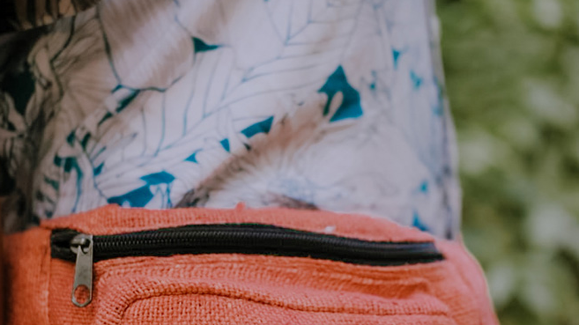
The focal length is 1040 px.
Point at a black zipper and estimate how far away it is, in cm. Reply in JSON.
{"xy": [247, 245], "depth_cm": 52.9}
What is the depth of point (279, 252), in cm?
53.4
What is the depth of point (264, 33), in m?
0.561
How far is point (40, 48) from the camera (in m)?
0.568
